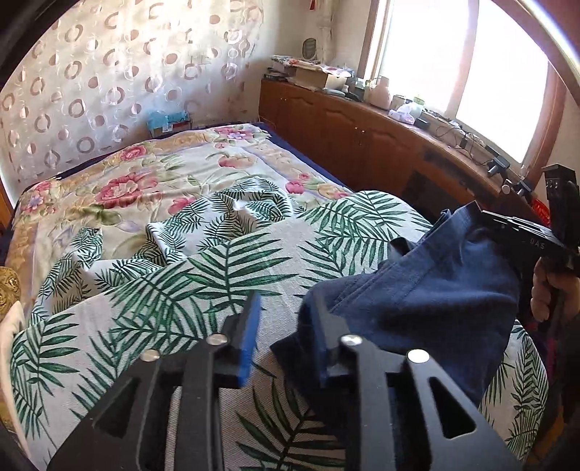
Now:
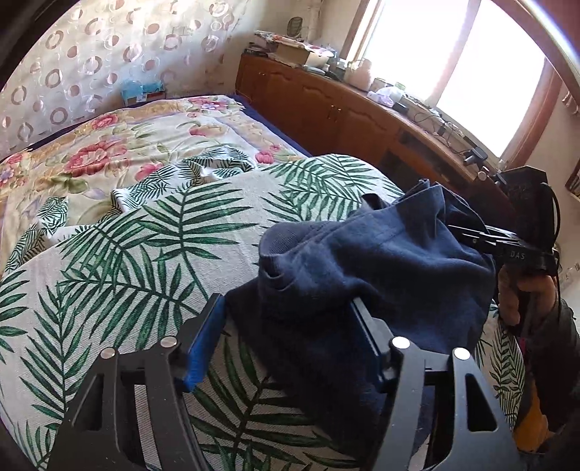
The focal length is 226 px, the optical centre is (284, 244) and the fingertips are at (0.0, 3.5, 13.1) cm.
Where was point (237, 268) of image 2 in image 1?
[281, 318]
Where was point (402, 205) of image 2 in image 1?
[427, 243]
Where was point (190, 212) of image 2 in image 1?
[234, 265]
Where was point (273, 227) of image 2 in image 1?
[313, 288]
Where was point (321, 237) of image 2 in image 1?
[355, 296]
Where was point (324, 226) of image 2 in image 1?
[357, 281]
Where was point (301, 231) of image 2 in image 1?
[337, 289]
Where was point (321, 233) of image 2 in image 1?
[355, 291]
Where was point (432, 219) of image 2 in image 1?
[457, 250]
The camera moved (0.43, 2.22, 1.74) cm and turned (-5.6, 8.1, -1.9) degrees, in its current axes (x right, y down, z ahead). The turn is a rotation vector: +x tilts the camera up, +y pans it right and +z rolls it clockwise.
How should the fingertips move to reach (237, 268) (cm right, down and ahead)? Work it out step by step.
In image 1: (281, 318)
Lens distortion: too large to triangulate
Estimated depth ~ 14.5 cm
Right of the camera = (x - centre x) * depth / focal length = (237 - 284) * 14.5 / 226 = -3.0 cm
Down from the camera = (y - centre y) * depth / focal length = (268 - 244) * 14.5 / 226 = 1.5 cm
Offset = (right, down, depth) - fingertips = (-3.0, 1.5, 14.5) - (0.0, 3.5, 13.1) = (-3.0, -2.0, 1.4) cm
If I closed now, would that point be between the fingertips? no
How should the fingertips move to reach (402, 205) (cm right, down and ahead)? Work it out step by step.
In image 1: (427, 243)
Lens distortion: too large to triangulate
Estimated depth ~ 15.7 cm
Right of the camera ~ 9.2 cm
Down from the camera ~ -3.0 cm
Offset = (right, down, depth) - fingertips = (9.2, -3.0, 15.7) - (0.0, 3.5, 13.1) = (9.2, -6.5, 2.6) cm
If I closed now, would that point be between the fingertips? no
